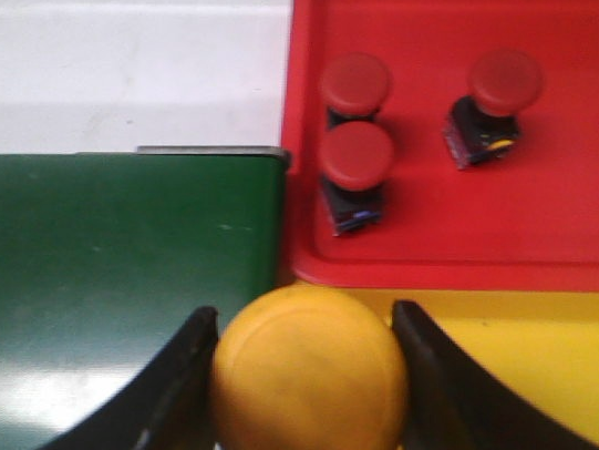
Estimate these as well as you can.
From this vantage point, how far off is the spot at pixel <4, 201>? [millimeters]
278 millimeters.

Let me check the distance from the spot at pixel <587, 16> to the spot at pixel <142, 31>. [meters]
0.322 meters.

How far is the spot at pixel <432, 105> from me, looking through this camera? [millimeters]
364 millimeters.

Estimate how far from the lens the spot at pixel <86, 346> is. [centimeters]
25.4 centimeters.

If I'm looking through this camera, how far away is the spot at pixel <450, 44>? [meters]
0.382 meters.

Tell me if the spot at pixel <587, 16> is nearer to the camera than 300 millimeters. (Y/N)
N.

